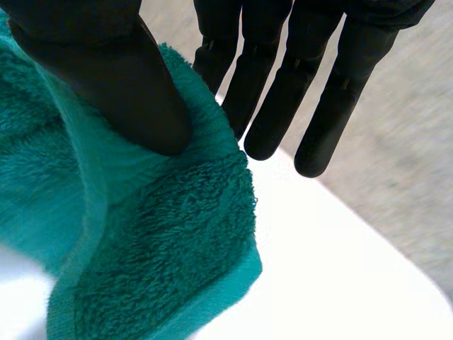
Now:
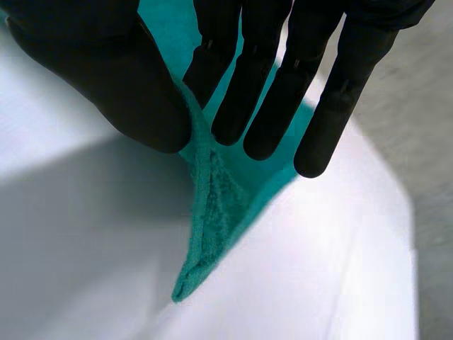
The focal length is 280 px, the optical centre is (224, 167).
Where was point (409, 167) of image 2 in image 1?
[442, 259]
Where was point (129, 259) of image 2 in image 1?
out of view
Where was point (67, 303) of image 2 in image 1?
out of view
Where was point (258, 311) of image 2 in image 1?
out of view
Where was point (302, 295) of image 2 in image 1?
out of view
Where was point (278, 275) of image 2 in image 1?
out of view
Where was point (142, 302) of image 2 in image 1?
out of view
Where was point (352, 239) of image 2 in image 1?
out of view
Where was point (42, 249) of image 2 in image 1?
out of view
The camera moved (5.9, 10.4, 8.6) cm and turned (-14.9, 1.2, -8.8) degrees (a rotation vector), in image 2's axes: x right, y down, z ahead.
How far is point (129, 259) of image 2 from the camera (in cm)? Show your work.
In image 1: out of view, so can't triangulate
Estimated depth ≈ 16.6 cm
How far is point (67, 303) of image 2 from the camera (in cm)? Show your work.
In image 1: out of view, so can't triangulate
Estimated depth ≈ 13.8 cm
